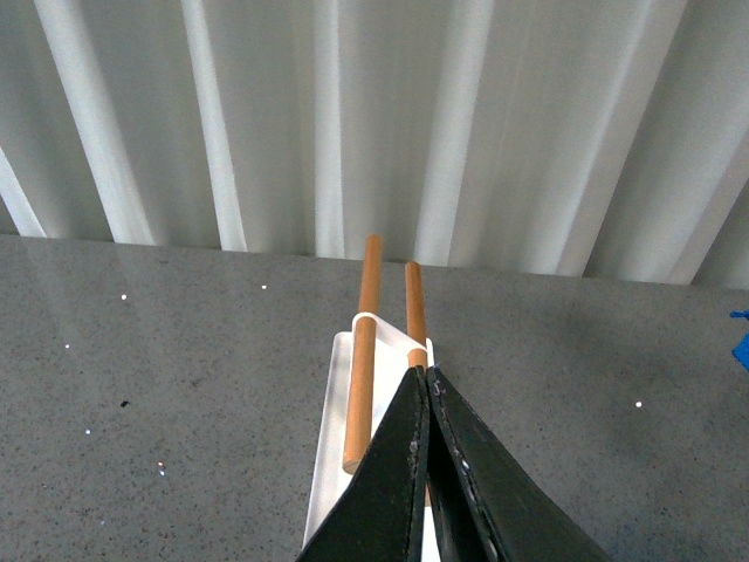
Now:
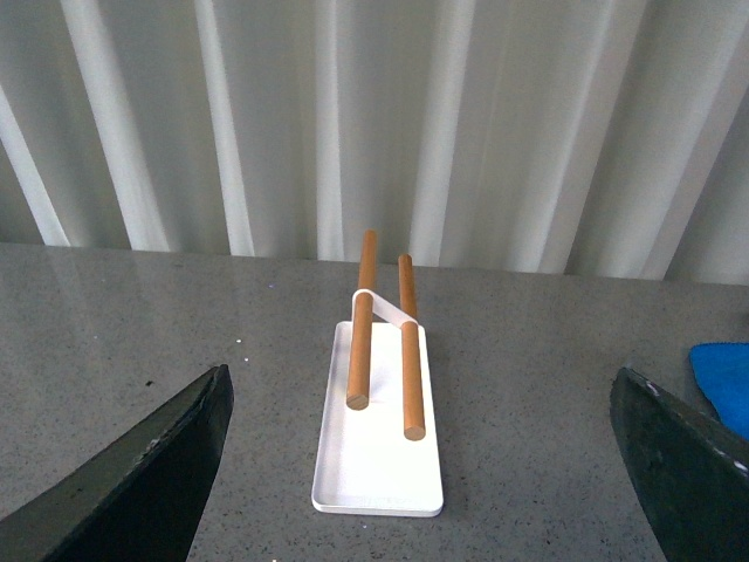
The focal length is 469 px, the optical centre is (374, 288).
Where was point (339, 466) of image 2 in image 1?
hidden
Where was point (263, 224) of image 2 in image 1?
[257, 217]
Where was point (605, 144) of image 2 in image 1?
[637, 136]
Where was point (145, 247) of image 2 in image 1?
[128, 240]
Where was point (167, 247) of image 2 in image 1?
[152, 240]
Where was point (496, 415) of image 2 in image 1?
[512, 447]
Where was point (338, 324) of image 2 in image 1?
[337, 335]
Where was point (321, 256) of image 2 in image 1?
[319, 253]
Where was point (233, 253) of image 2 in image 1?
[224, 247]
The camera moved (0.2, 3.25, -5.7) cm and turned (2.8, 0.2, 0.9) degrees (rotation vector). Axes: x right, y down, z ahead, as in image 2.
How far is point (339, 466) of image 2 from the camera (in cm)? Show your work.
In image 1: hidden, so can't triangulate
Depth by eye ≈ 39.5 cm
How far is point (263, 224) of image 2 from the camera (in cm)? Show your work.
In image 1: (257, 217)
Lens distortion: small
With the camera's turn undone = (257, 217) rotated by (-2.8, -0.2, -0.9) degrees = (255, 242)
Parallax in y = 242 - 224 = 18 px
Pixels from centre = 242 - 288 = -46 px
Depth = (focal length * move down - pixels from centre * move ahead) / parallax = (469 * 3.25 - (-46) * (-5.7)) / 18 = (1524.25 - 262.2) / 18 = 1262.05 / 18 = 70.1 cm
